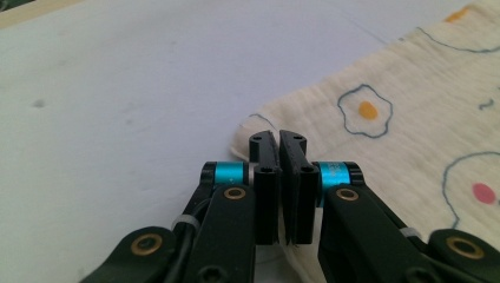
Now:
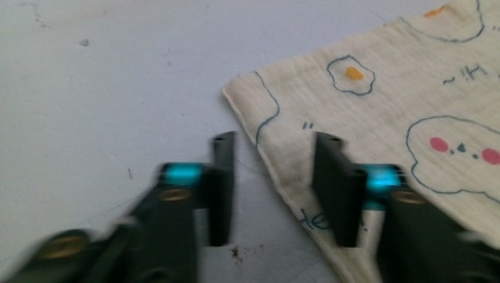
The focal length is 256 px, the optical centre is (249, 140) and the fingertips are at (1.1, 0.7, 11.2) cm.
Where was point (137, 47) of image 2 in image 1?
[96, 103]
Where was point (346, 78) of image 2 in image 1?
[359, 115]
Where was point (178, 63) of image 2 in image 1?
[140, 119]
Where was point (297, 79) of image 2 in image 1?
[305, 119]
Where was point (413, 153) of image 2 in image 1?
[452, 207]
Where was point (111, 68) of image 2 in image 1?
[67, 134]
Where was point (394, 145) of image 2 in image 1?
[429, 196]
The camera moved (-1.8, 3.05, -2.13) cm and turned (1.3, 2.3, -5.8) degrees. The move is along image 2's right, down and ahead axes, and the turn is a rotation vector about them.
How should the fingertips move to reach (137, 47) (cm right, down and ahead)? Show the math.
Same point in image 1: (96, 103)
Lens distortion: small
With the camera's turn undone = (96, 103) rotated by (-1.3, -2.3, 5.8) degrees = (87, 92)
Shift in x = 87 − 137 = -50 px
Pixels from centre = 87 − 249 = -162 px
Depth = (focal length × move right − pixels from centre × move ahead) ÷ shift = (256 × (-1.8) − (-162) × (-2.13)) ÷ (-50) = (-460.8 − 345.06) ÷ (-50) = -805.86 ÷ (-50) = 16.1 cm
Right of the camera = (x − centre x) × depth ÷ focal length = (137 − 249) × 16.1 ÷ 256 = -7.0 cm
Down from the camera = (y − centre y) × depth ÷ focal length = (47 − 140) × 16.1 ÷ 256 = -5.8 cm
Offset = (right, down, depth) − fingertips = (-7.0, -5.8, 16.1) − (1.1, 0.7, 11.2) = (-8.1, -6.5, 4.9) cm
Would closing now pinch that exact spot? no
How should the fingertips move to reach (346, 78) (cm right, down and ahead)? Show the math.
Same point in image 1: (359, 115)
Lens distortion: small
With the camera's turn undone = (359, 115) rotated by (-1.3, -2.3, 5.8) degrees = (349, 132)
Shift in y = 132 − 78 = 54 px
Pixels from centre = 132 − 140 = -8 px
Depth = (focal length × move down − pixels from centre × move ahead) ÷ shift = (256 × 3.05 − (-8) × (-2.13)) ÷ 54 = (780.8 − 17.04) ÷ 54 = 763.76 ÷ 54 = 14.1 cm
Right of the camera = (x − centre x) × depth ÷ focal length = (346 − 249) × 14.1 ÷ 256 = 5.3 cm
Down from the camera = (y − centre y) × depth ÷ focal length = (78 − 140) × 14.1 ÷ 256 = -3.4 cm
Offset = (right, down, depth) − fingertips = (5.3, -3.4, 14.1) − (1.1, 0.7, 11.2) = (4.2, -4.1, 2.9) cm
Would closing now pinch that exact spot? no
